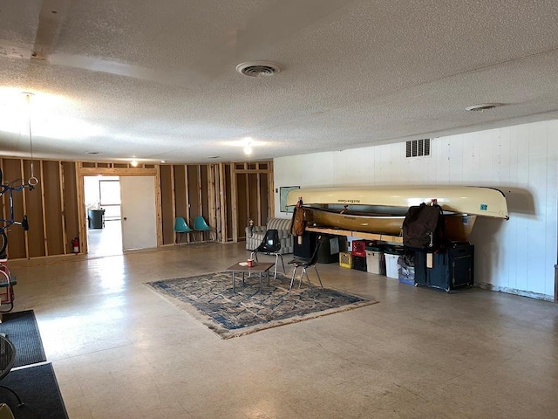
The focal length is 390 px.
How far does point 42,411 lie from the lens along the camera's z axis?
274 cm

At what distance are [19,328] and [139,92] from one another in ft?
10.4

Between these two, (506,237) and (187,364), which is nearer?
(187,364)

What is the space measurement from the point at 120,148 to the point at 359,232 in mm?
4526

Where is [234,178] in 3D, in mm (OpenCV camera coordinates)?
(-1261, -870, 11016)

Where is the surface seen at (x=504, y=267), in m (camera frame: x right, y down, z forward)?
(3.14, 0.81, 5.46)

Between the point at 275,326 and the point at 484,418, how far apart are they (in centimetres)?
223

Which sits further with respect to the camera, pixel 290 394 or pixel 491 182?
pixel 491 182

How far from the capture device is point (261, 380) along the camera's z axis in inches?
123

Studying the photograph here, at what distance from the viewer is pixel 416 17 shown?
1842 mm

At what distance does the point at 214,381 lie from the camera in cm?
311

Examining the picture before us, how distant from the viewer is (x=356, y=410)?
266 centimetres

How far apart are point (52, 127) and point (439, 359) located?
191 inches

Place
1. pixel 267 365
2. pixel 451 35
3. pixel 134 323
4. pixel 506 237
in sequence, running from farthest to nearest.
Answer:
pixel 506 237, pixel 134 323, pixel 267 365, pixel 451 35

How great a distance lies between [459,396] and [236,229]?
8752 millimetres

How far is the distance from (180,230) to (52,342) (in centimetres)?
695

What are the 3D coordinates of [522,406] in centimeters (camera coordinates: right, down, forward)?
(166, 134, 267)

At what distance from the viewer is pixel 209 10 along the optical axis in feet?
5.66

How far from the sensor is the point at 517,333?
13.0 feet

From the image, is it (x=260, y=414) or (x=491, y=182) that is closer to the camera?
(x=260, y=414)

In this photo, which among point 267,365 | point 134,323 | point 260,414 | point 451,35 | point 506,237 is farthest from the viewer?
point 506,237

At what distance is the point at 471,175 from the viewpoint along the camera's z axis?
5797mm

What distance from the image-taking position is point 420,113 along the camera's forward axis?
4230 mm
